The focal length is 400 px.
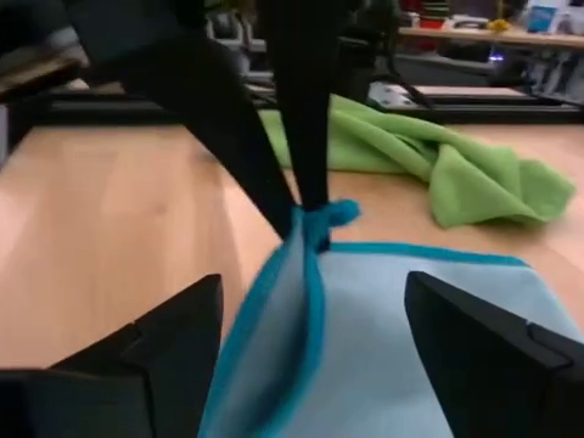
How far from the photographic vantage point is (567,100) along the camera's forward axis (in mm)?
604

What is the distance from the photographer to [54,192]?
0.297 m

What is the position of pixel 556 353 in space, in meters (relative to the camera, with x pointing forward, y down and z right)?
(0.064, 0.021, 0.042)

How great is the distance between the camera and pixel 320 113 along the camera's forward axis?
0.104m

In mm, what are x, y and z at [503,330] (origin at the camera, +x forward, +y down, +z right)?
(72, 20, 38)

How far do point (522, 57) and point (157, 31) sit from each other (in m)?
3.404

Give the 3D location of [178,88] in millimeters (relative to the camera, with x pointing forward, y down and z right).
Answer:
(96, -32, -28)

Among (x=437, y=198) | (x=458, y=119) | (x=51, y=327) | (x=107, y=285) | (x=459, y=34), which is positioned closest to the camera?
(x=51, y=327)

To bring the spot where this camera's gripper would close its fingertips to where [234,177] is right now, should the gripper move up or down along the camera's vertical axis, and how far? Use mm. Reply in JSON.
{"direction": "up", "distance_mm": 31}

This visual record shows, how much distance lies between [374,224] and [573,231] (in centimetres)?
16.7

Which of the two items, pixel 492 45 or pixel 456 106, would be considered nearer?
pixel 456 106

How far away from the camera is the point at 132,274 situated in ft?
0.759

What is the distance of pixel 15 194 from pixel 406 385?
302 mm

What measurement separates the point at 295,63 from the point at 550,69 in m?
3.384

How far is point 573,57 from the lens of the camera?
8.609ft

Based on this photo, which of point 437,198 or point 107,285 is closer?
point 107,285

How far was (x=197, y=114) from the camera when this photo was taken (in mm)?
101

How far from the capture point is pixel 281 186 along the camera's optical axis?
116mm

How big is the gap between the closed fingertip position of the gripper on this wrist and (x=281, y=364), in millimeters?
29

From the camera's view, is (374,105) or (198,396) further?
(374,105)

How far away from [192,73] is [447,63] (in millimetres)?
2016

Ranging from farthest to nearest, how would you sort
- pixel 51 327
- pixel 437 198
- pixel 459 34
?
pixel 459 34, pixel 437 198, pixel 51 327

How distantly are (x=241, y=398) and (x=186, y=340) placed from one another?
57 millimetres

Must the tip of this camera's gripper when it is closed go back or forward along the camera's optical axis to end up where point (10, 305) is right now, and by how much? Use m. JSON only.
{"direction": "forward", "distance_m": 0.092}

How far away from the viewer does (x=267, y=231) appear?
28.2 centimetres

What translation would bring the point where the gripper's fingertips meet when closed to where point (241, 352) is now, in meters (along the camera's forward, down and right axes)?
(0.007, 0.021, -0.021)

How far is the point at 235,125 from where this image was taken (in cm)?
10.4
